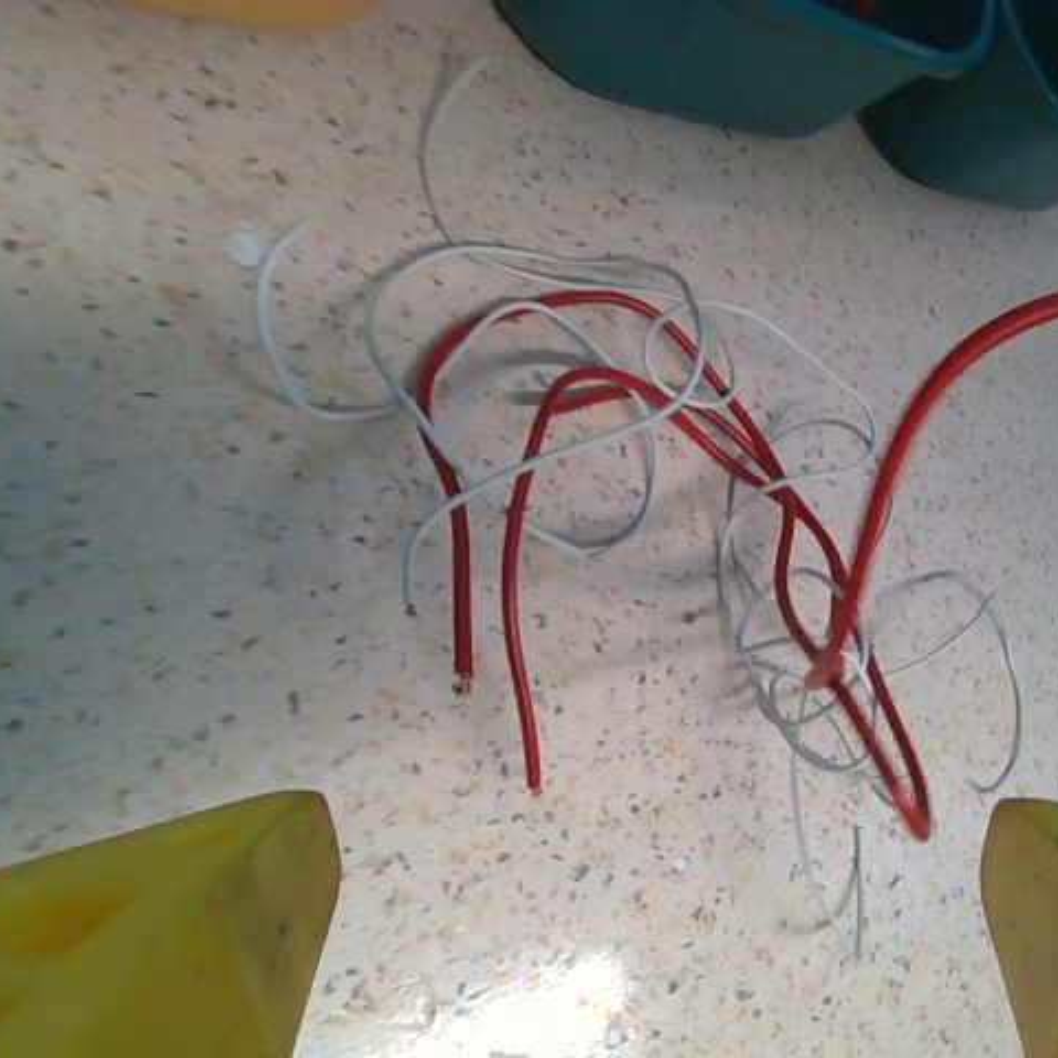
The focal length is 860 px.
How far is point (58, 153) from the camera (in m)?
0.160
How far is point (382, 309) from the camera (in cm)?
19.5
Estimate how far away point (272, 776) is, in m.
0.163
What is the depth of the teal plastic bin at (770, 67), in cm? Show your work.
True span ≈ 12.0 cm
Edge pixels: (552, 68), (968, 68)
Span in pixels = 968 − 552 = 416 px
Depth = focal length × true span / span in pixels = 860 × 12.0 / 416 = 24.8 cm
